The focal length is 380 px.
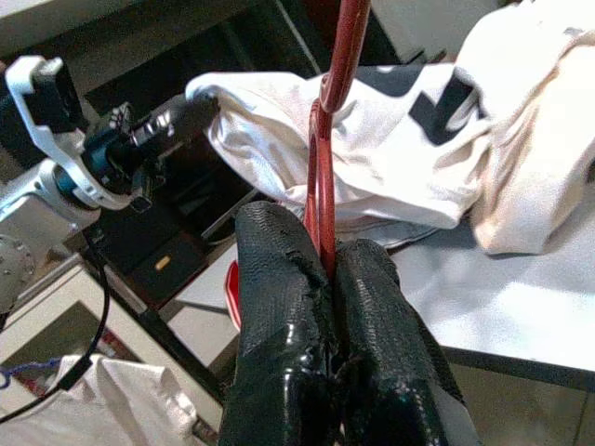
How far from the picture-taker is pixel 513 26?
306 mm

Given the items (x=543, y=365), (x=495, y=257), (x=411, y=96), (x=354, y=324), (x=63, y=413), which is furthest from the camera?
(x=63, y=413)

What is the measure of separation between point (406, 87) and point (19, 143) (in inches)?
12.55

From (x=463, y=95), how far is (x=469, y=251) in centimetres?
13.2

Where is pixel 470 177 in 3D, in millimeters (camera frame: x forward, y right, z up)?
(281, 129, 34)

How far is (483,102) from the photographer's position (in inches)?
10.63

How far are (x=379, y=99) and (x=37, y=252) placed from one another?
322mm

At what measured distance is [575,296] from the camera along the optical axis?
20.7 cm

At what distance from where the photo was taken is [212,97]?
29.0 centimetres

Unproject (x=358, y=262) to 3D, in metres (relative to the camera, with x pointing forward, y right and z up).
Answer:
(0.079, 0.013, -0.009)

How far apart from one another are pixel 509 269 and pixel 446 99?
0.158 meters

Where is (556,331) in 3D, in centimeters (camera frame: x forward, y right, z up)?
(19.8, 13.6, -5.8)

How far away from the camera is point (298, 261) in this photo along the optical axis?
7.0 centimetres

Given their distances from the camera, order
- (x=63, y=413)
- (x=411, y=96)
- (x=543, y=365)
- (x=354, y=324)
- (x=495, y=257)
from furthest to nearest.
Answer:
(x=63, y=413) > (x=411, y=96) > (x=495, y=257) > (x=543, y=365) > (x=354, y=324)

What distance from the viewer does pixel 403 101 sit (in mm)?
351

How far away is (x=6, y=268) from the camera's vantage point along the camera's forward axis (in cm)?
28.7

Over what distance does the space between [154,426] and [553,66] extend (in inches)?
26.24

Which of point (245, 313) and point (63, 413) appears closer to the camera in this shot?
point (245, 313)

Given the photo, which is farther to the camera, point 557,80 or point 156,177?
point 156,177

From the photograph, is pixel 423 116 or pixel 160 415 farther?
pixel 160 415

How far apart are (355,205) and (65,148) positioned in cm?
23.0

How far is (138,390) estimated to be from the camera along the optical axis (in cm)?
57.1

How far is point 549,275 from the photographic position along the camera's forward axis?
0.228 m
